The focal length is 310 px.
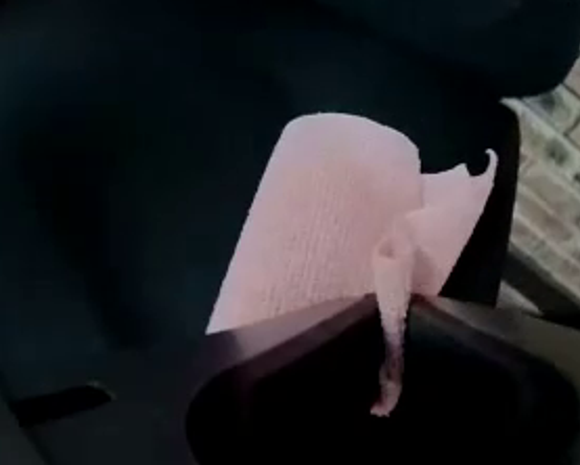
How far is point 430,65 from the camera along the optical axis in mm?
205

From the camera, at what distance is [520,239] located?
478 mm

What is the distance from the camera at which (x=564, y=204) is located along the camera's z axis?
36.0cm

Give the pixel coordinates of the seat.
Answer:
(74, 143)

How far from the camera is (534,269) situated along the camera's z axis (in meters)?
0.499

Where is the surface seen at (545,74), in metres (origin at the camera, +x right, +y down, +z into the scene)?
(0.178, -0.104, 0.153)

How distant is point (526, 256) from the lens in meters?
0.495

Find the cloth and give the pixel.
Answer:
(331,208)

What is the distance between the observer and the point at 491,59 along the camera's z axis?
169 mm

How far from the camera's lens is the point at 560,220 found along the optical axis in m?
0.384

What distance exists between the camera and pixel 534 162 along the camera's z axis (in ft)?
1.154
